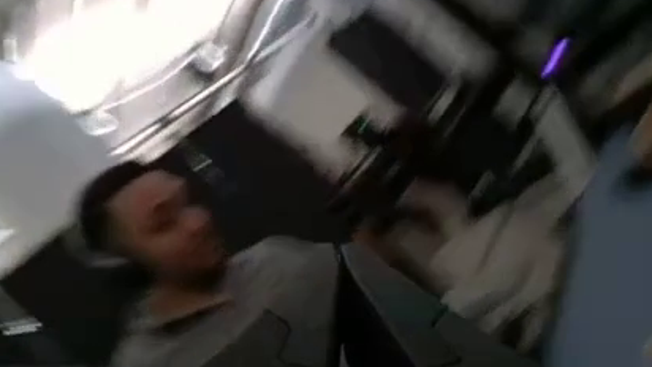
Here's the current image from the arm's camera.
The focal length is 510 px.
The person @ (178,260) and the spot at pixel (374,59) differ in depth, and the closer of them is the person @ (178,260).
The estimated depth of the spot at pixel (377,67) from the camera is 2.6 meters.
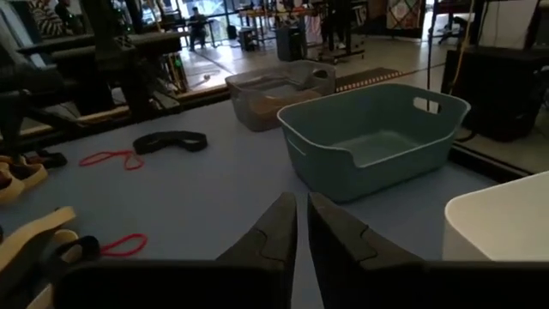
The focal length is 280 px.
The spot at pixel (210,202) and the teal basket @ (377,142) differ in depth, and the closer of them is the spot at pixel (210,202).
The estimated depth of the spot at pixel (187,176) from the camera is 0.4 meters.
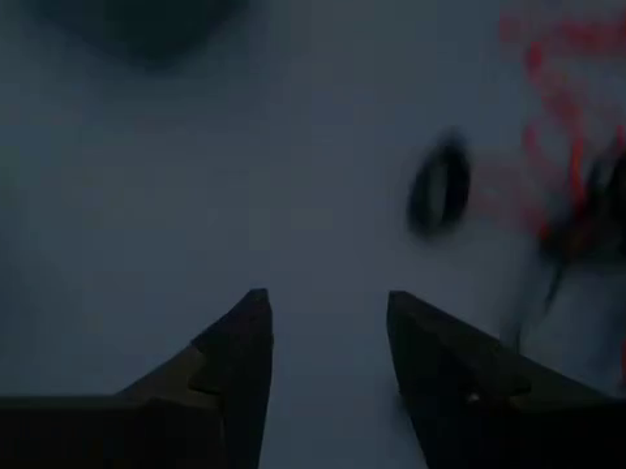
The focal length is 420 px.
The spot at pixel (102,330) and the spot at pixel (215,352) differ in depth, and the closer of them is the spot at pixel (215,352).
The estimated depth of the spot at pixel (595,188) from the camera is 0.2 meters.
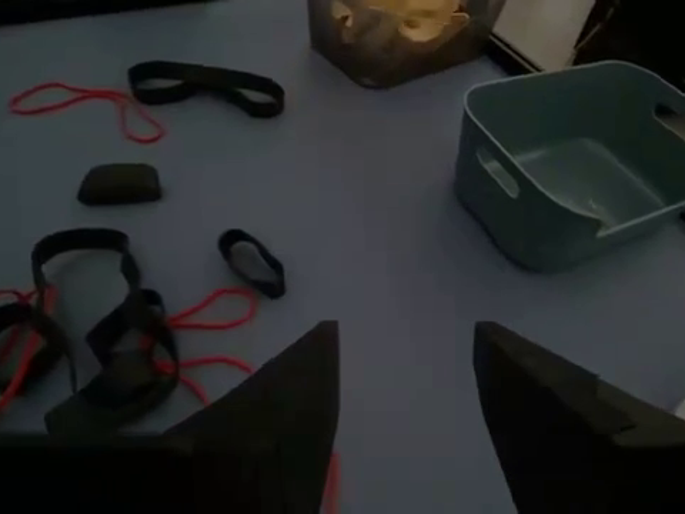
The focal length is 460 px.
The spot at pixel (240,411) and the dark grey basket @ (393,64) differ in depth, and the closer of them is the spot at pixel (240,411).
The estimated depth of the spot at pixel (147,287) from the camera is 0.3 meters.
